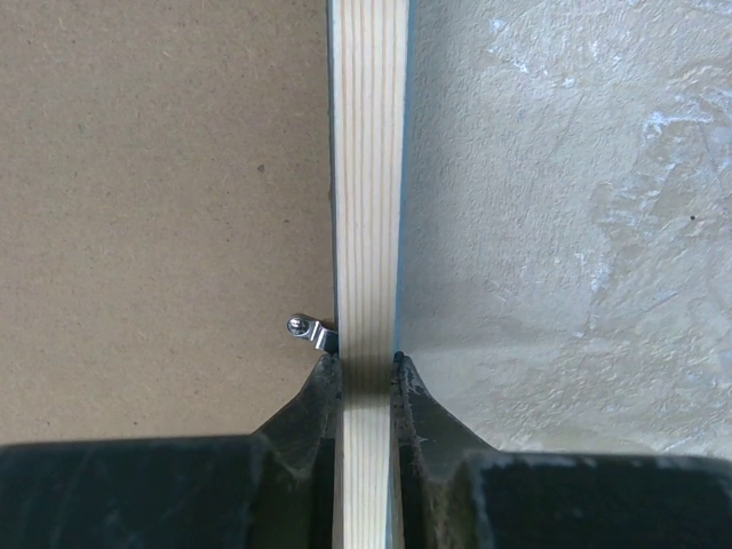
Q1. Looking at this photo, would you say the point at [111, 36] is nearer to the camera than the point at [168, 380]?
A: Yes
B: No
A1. A

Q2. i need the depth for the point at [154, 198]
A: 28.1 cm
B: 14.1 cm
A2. B

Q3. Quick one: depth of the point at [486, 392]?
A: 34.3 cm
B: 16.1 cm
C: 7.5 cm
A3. B

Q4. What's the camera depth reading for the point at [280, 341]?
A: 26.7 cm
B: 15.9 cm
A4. B

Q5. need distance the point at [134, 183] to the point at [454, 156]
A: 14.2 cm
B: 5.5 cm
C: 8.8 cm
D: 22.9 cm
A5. C

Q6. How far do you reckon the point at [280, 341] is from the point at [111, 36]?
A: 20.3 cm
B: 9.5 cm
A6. B

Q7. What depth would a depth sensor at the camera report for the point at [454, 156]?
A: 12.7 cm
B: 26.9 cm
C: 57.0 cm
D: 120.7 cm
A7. A

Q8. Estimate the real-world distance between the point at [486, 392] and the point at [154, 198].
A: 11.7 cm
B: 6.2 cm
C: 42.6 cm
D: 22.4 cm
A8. A

